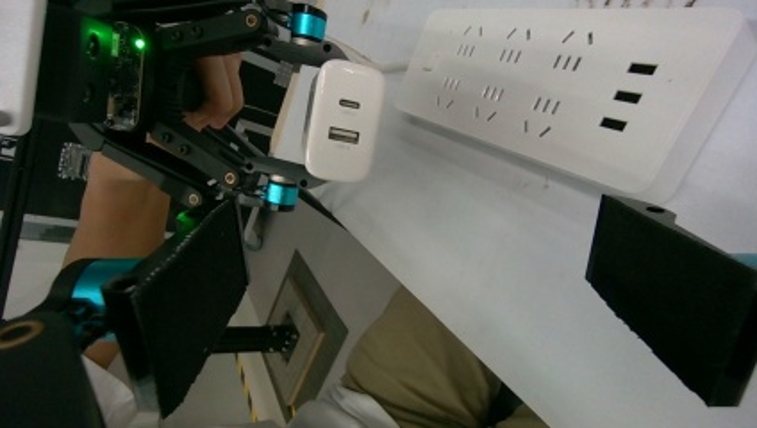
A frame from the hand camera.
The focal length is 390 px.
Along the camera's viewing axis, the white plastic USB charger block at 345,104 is 153 mm out.
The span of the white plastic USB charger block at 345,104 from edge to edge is 28 mm.
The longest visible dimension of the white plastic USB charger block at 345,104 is 46 mm.
